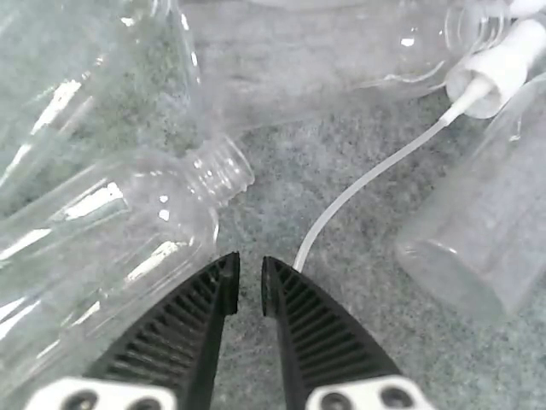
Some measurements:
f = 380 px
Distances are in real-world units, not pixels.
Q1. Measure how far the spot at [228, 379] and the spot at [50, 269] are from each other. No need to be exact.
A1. 70 millimetres

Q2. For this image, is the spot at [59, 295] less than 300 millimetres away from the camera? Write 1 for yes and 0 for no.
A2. 1

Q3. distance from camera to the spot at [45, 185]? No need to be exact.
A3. 128 millimetres

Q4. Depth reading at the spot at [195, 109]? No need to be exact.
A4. 138 millimetres

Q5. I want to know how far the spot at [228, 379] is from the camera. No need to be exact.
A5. 135 millimetres

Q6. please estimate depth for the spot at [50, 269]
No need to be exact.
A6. 126 millimetres

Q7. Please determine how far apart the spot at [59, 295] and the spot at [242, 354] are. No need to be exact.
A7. 64 millimetres

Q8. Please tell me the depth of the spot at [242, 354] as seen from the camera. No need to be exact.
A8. 137 millimetres

